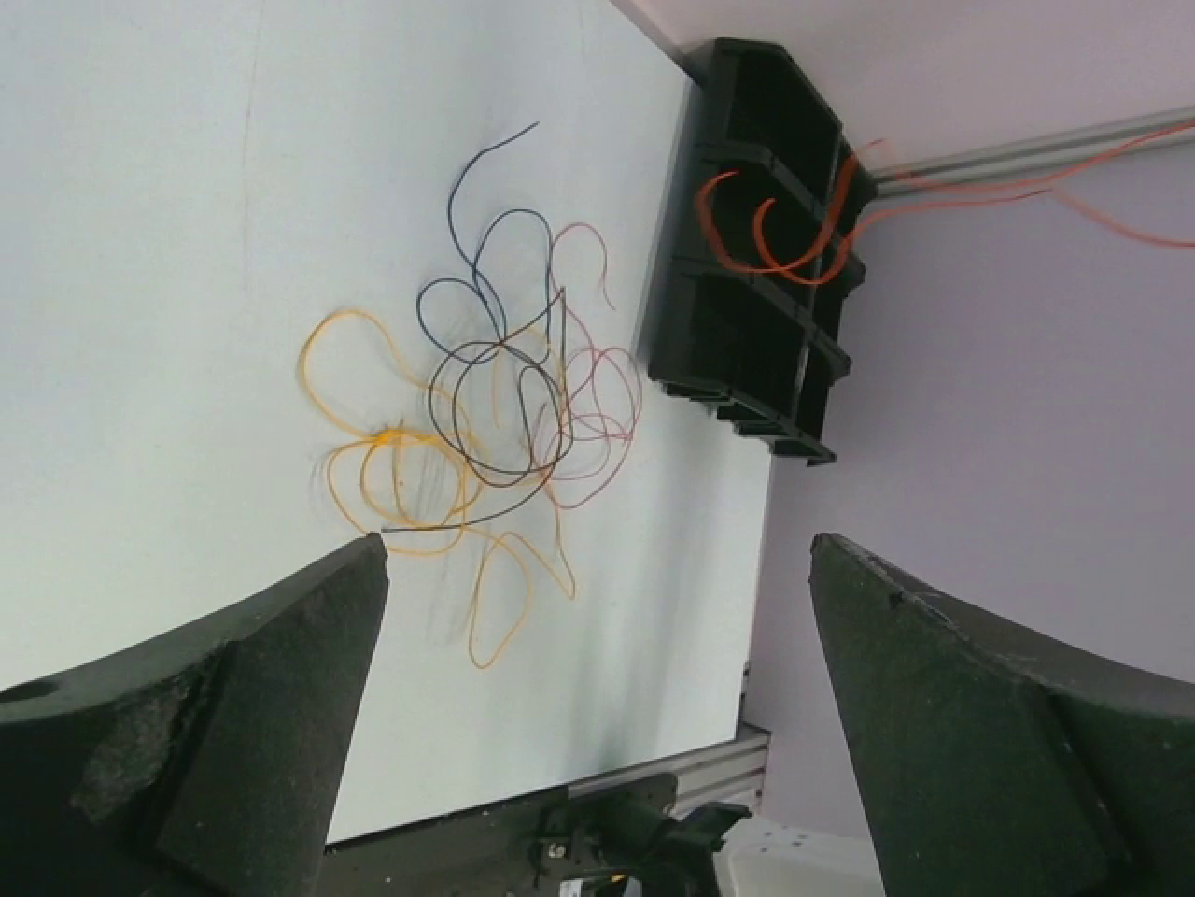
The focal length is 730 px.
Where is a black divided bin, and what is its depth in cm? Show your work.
Pixel: (744, 344)
Edge pixels: (734, 427), (798, 70)
Size in the image = √((798 − 734)² + (427 − 70)²) = 363 px
Actual size ≈ 37.9 cm
Distance = focal length × actual size / size in the image = 730 × 37.9 / 363 = 76.2 cm
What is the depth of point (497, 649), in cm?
59.6
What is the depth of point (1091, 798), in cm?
6.4
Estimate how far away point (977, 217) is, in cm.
88.2
